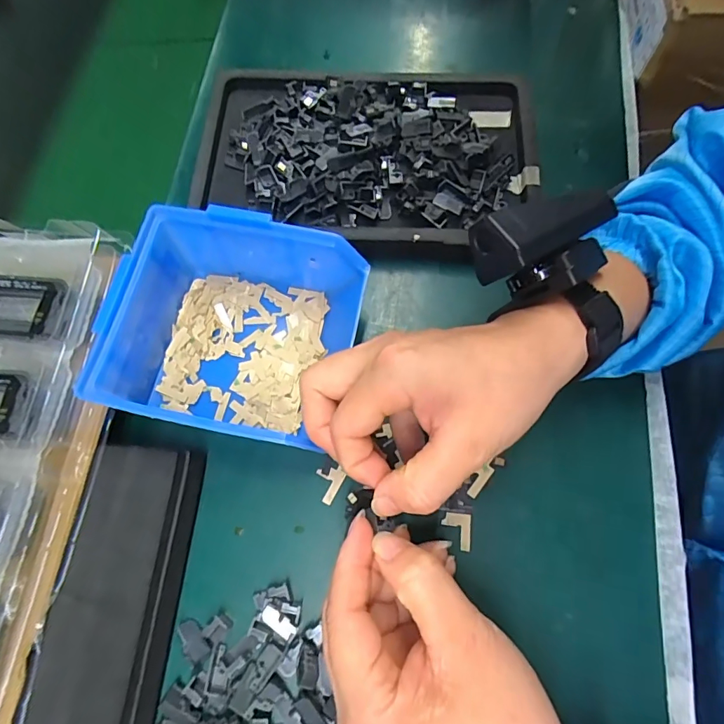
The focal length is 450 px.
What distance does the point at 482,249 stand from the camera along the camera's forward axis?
21.3cm

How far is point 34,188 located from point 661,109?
0.647 m

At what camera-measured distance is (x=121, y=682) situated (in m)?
0.215

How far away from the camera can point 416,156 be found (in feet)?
1.081

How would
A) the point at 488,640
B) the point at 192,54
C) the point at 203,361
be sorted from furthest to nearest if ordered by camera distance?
the point at 192,54, the point at 203,361, the point at 488,640

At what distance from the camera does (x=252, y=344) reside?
0.297m

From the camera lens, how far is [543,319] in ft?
0.688

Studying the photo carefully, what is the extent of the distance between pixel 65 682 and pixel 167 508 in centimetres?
9.0

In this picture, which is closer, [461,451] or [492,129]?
[461,451]

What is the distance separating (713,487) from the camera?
25.0cm

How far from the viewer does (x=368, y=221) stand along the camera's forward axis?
1.027 feet

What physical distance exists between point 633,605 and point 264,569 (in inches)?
8.18

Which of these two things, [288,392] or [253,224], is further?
[288,392]

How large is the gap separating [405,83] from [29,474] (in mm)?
362

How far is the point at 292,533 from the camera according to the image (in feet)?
0.879

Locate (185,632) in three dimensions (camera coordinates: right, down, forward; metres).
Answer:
(-0.098, 0.151, 0.249)

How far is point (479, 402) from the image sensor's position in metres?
0.187

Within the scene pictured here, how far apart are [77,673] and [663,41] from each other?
0.537 meters

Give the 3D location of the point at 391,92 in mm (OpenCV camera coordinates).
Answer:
(22, -206, 341)

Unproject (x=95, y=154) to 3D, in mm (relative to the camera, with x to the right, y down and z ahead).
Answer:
(-283, -221, 476)

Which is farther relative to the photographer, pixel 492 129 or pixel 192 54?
pixel 192 54

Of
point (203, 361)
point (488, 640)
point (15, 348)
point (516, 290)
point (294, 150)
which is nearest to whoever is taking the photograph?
point (488, 640)

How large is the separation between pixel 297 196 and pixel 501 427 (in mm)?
216
